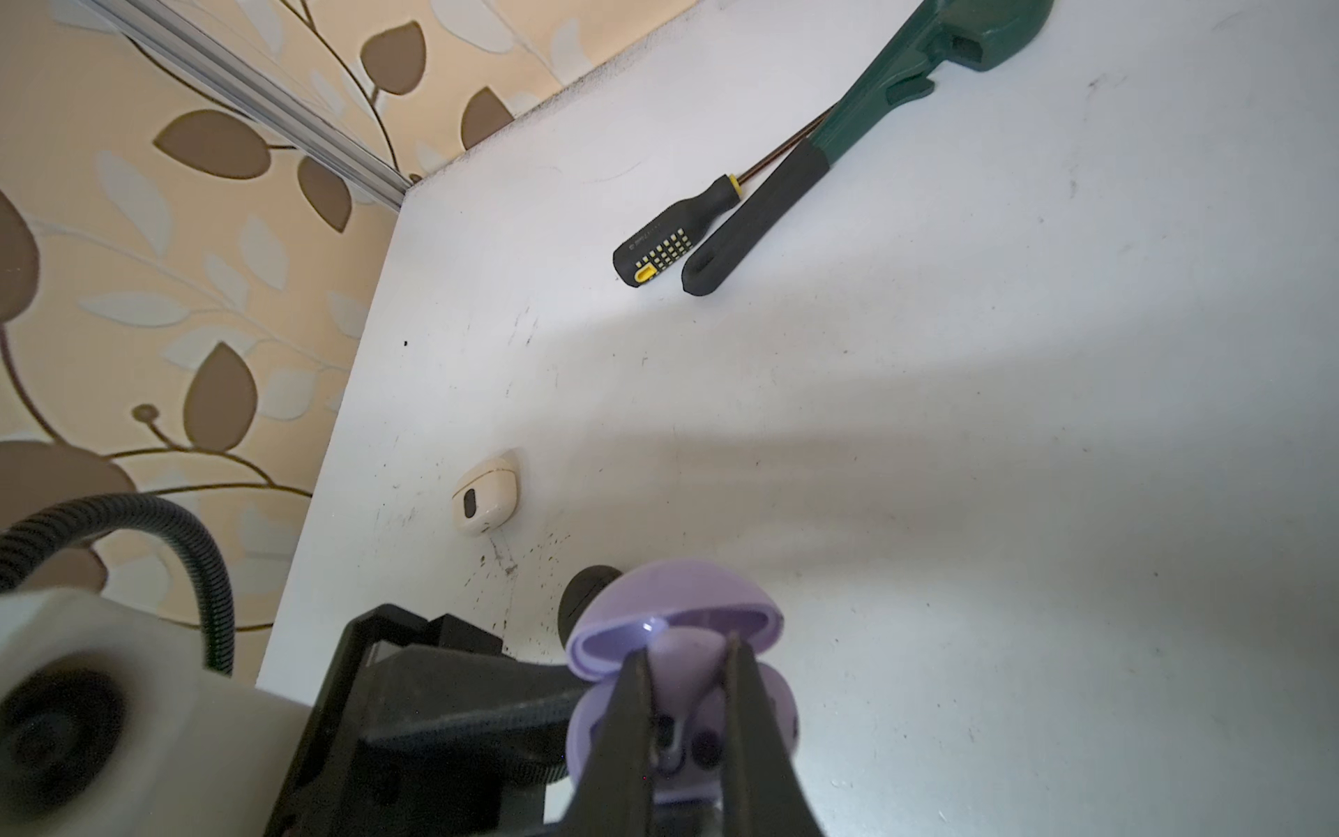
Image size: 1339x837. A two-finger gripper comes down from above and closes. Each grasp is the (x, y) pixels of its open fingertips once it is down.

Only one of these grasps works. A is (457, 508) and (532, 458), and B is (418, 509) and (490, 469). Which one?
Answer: A

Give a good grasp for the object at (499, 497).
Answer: [[478, 555], [508, 447]]

